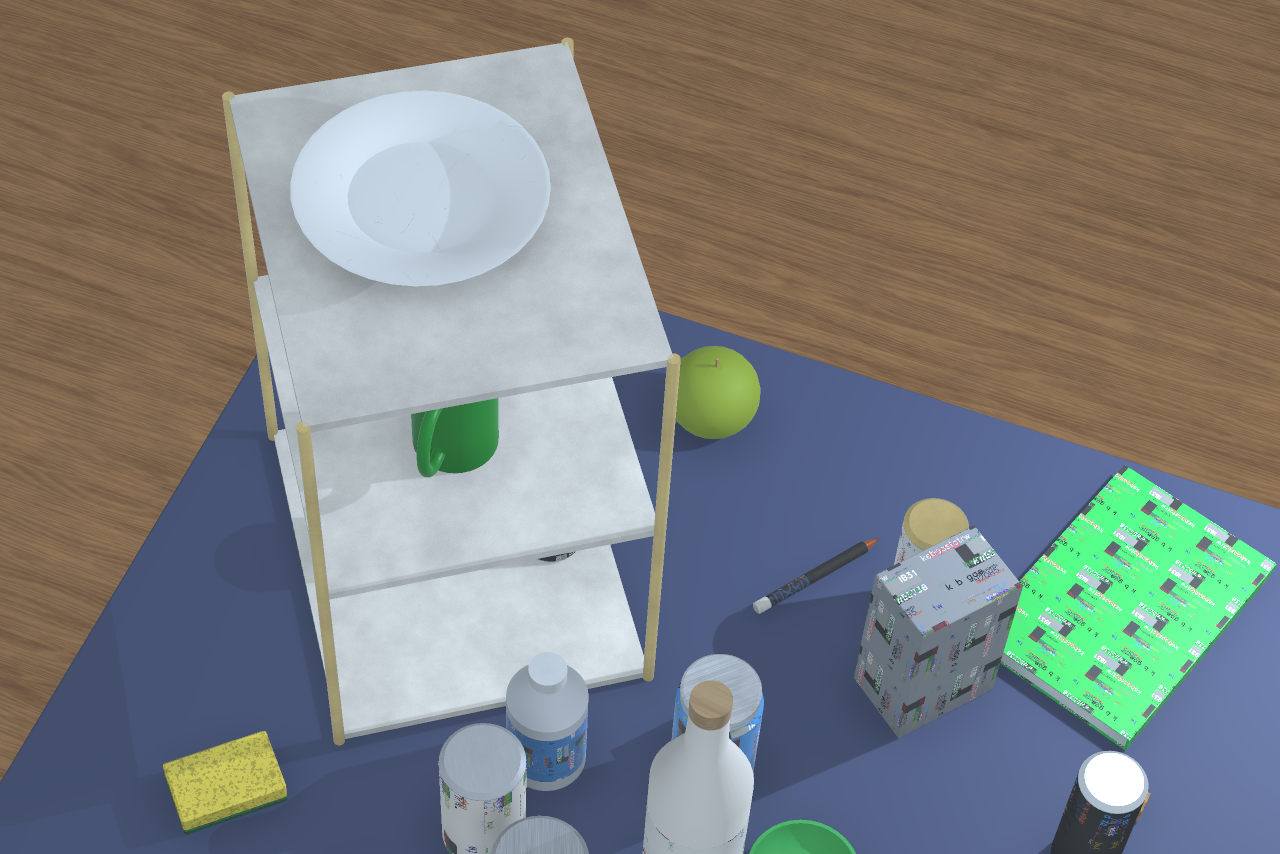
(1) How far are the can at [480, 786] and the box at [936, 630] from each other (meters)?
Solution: 0.37 m
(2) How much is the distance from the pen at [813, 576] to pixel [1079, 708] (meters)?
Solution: 0.25 m
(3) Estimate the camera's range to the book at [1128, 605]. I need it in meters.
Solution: 2.15 m
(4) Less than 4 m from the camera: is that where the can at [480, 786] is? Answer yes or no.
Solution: yes
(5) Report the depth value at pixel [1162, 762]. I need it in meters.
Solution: 2.08 m
